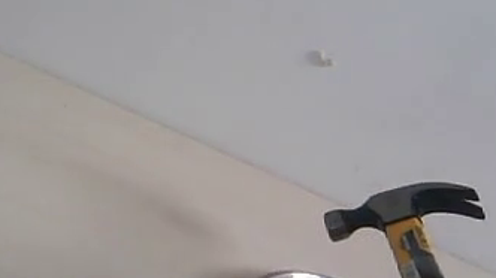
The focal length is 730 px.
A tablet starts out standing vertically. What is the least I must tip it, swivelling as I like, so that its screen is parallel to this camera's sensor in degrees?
22°
